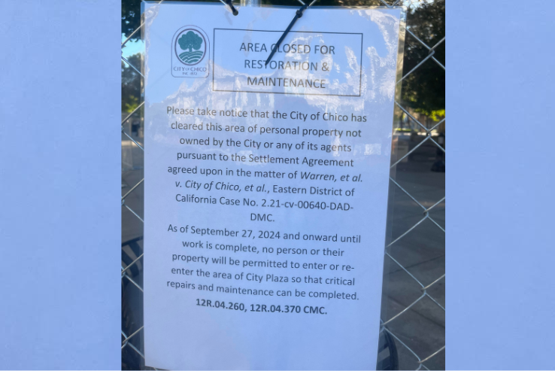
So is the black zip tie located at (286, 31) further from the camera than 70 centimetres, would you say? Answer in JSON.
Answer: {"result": false}
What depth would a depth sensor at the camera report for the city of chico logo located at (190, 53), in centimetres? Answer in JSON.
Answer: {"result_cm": 53.2}
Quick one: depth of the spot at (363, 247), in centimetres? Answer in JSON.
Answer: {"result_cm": 53.2}
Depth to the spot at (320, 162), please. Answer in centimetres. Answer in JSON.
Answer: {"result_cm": 52.4}
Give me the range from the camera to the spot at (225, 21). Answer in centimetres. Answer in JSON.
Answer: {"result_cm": 52.5}
